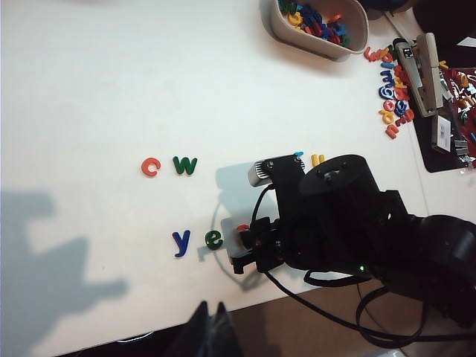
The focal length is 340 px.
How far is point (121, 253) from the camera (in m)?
0.407
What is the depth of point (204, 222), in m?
0.457
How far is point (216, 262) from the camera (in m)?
0.453
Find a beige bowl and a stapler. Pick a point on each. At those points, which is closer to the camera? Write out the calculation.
Beige bowl: at (354, 16), depth ≈ 61.5 cm
Stapler: at (419, 59), depth ≈ 68.2 cm
Depths: 61.5 < 68.2
Closer: beige bowl
